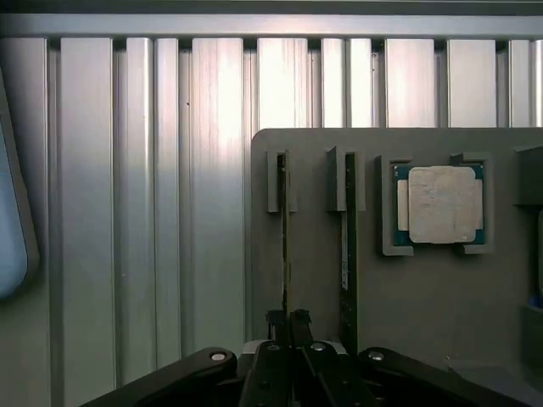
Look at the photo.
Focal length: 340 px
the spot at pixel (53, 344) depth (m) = 0.201
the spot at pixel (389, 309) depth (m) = 0.197
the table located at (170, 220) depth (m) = 0.203
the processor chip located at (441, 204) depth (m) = 0.185
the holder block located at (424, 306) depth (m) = 0.198
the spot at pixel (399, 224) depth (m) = 0.186
